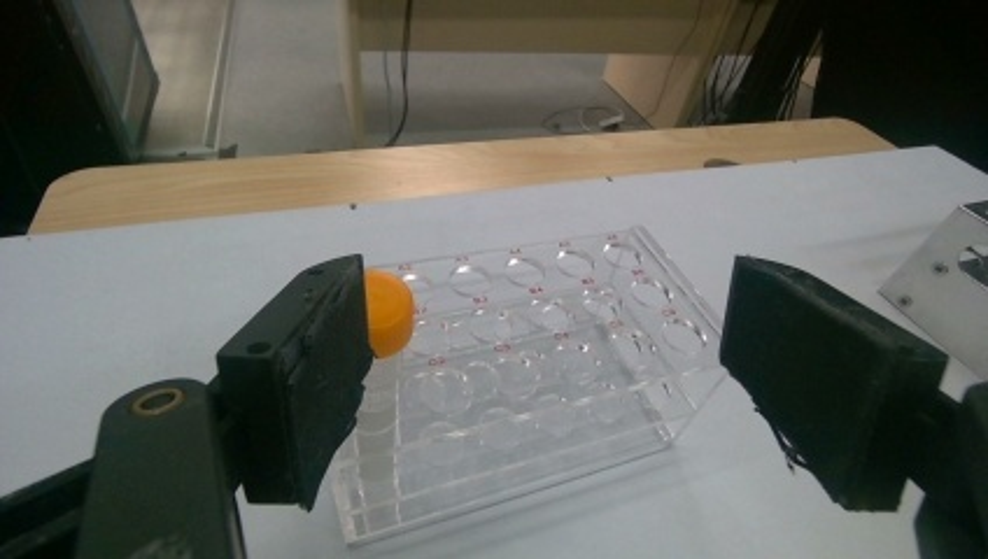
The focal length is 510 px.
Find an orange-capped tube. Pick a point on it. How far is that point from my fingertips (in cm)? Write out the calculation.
Where the fingertips would meet: at (538, 288), depth: about 11.2 cm
Orange-capped tube: at (390, 313), depth: about 12.2 cm
Forward = object depth - fingertip depth = 12.2 - 11.2 = 1.0 cm
Right of the fingertips: about -3.5 cm
Down from the fingertips: about 0.6 cm
Total distance = sqrt(forward^2 + right^2 + down^2) = sqrt(1.0^2 + (-3.5)^2 + 0.6^2) = 3.7 cm
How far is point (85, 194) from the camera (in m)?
0.346
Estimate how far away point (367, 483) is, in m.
0.179
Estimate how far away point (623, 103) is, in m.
2.148
